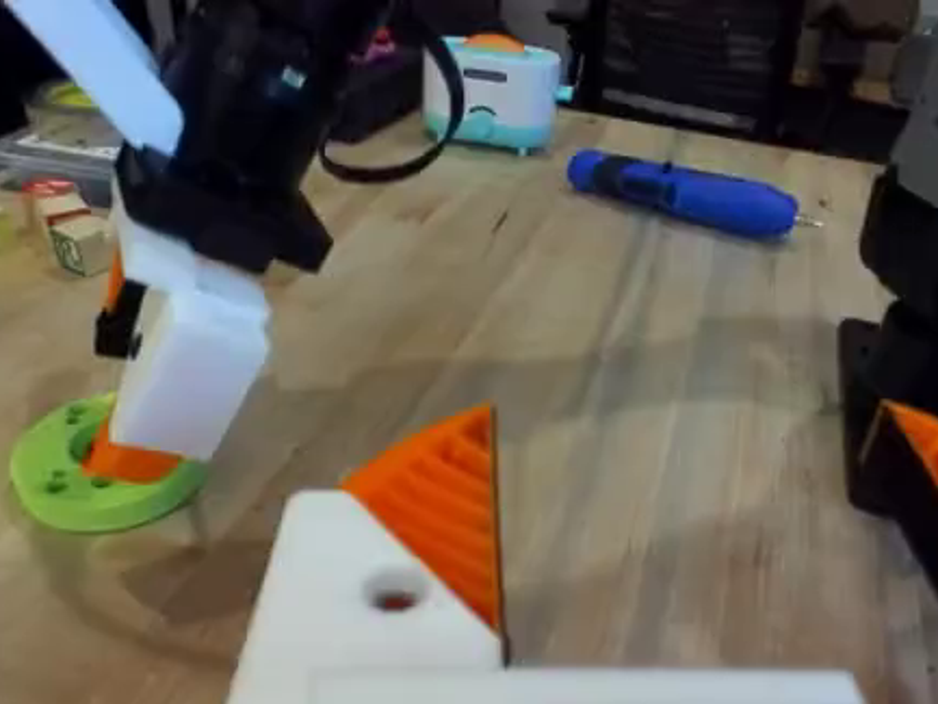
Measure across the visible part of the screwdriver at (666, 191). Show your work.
True size ≈ 23.6 cm
Edge pixels: (569, 172), (819, 223)
Size in the image = sqrt((819 - 569)^2 + (223 - 172)^2) = 255 px
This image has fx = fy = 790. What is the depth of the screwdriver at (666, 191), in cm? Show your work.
Depth = focal length * true size / size in the image = 790 * 23.6 / 255 = 73.1 cm
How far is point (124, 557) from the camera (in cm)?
35.5
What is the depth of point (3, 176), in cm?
64.3
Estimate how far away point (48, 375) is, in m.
0.46
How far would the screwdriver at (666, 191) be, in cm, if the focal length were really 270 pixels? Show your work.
Depth = focal length * true size / size in the image = 270 * 23.6 / 255 = 25.0 cm
